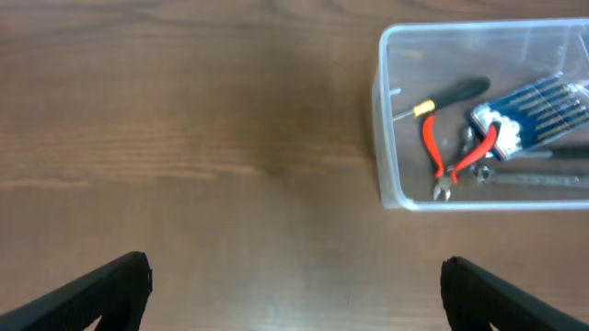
From the end effector fingertips to the wrench seen at (488, 176) it is 344 mm.
Your fingertips get to the container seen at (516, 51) if you move the hand 242 mm right, 42 mm up and 277 mm forward.
The left/right gap between the gripper fingers and the screwdriver seen at (471, 87) measures 216 mm right.
The gripper's remaining advance to be level with the screwdriver seen at (471, 87) is 301 mm.
The separation between the fingertips and the pliers measures 315 mm.
